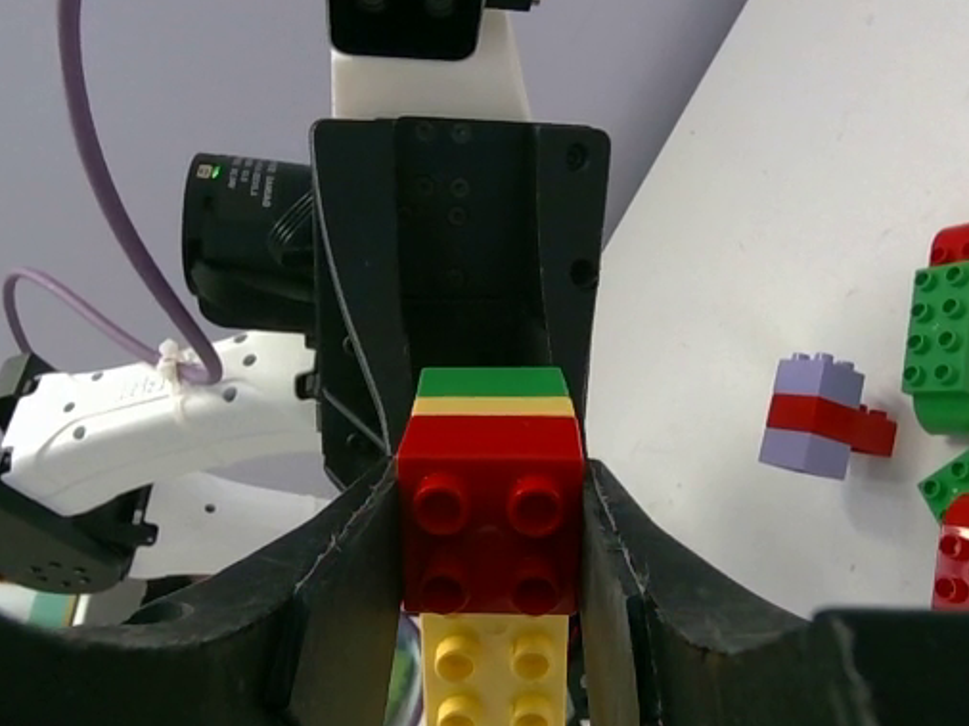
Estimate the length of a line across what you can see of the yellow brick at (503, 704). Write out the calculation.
Real span ≈ 3.0 cm
Edges: (426, 704), (565, 704)
Apparent span = 565 − 426 = 139 px
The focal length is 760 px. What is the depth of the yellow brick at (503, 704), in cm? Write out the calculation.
Distance from the camera = focal length × real span ÷ apparent span = 760 × 3.0 ÷ 139 = 16.4 cm
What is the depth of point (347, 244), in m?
0.19
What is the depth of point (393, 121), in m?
0.20
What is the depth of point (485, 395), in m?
0.16
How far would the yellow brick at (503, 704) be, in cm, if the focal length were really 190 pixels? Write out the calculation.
Distance from the camera = focal length × real span ÷ apparent span = 190 × 3.0 ÷ 139 = 4.1 cm
